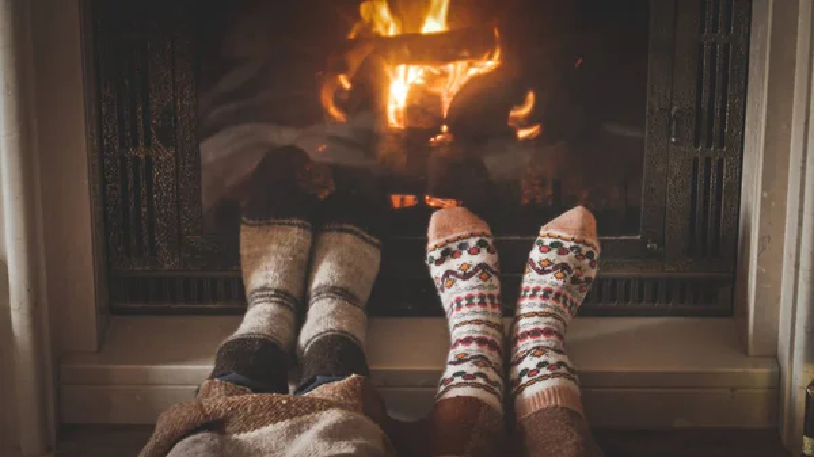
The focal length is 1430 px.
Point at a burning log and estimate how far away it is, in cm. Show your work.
Position in the image: (421, 48)
Edge pixels: (331, 58), (497, 41)
Apparent span = √((497 - 331)² + (58 - 41)²) = 167 px
True span ≈ 25.5 cm
Depth = focal length × true span / apparent span = 1430 × 25.5 / 167 = 218.4 cm
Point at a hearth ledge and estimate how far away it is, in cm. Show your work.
Position in the image: (418, 354)
Edge pixels: (60, 365), (776, 376)
Apparent span = √((776 - 60)² + (376 - 365)²) = 716 px
True span ≈ 106.1 cm
Depth = focal length × true span / apparent span = 1430 × 106.1 / 716 = 211.9 cm
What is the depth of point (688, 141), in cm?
217.9
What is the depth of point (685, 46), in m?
2.146
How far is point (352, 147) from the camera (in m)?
2.228
